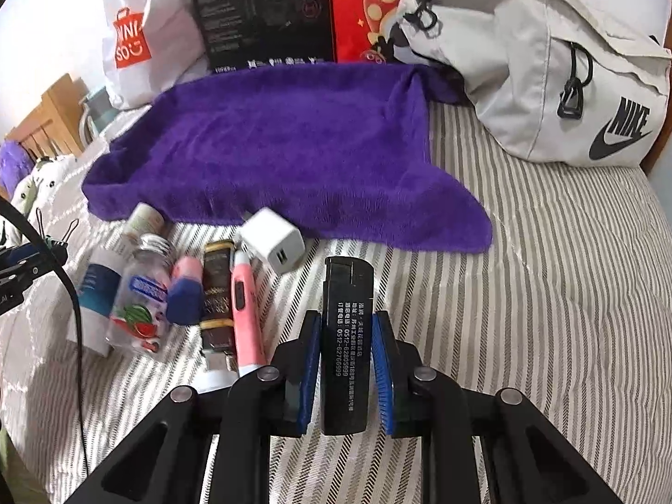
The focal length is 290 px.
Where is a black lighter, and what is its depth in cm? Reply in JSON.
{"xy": [347, 339], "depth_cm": 11.0}
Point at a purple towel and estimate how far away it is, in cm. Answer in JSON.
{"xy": [285, 144], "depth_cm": 24.1}
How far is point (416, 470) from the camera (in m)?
0.10
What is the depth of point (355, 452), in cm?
11.4
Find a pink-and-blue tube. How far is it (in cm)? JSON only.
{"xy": [185, 290], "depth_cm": 14.1}
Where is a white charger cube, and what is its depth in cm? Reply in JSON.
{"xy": [274, 238], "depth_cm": 15.8}
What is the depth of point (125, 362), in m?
0.14
